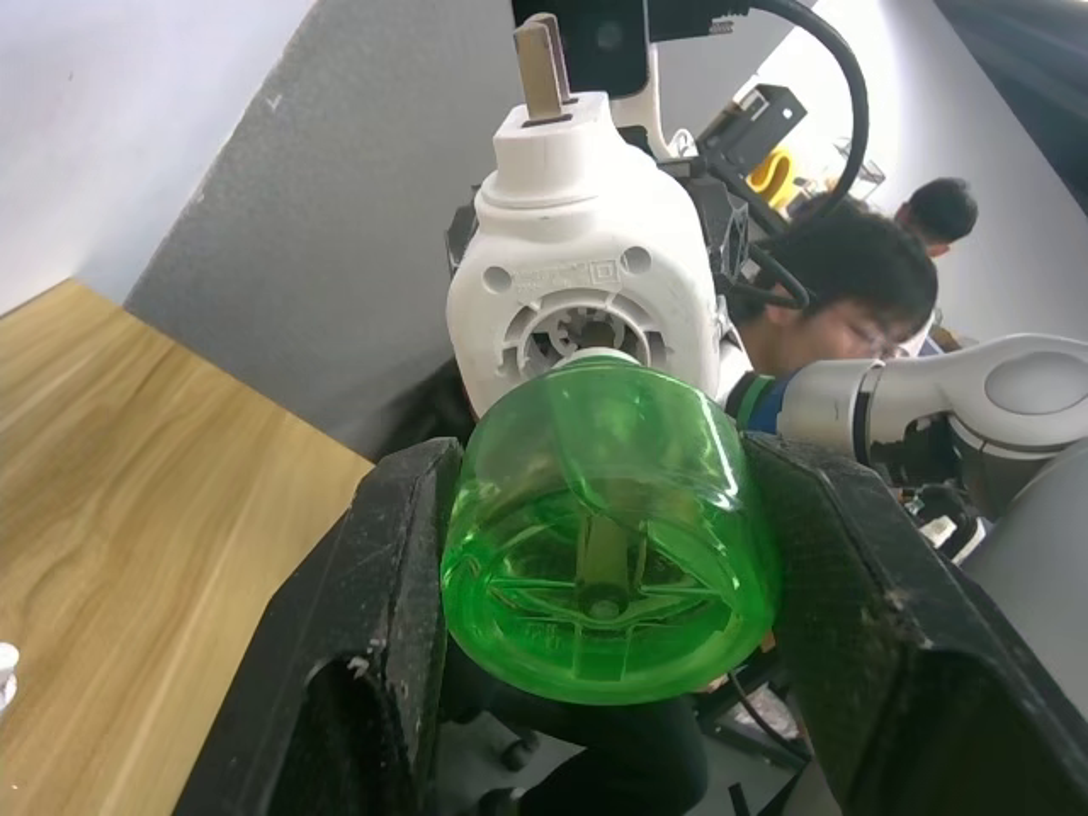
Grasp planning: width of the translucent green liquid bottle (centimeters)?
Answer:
4.0
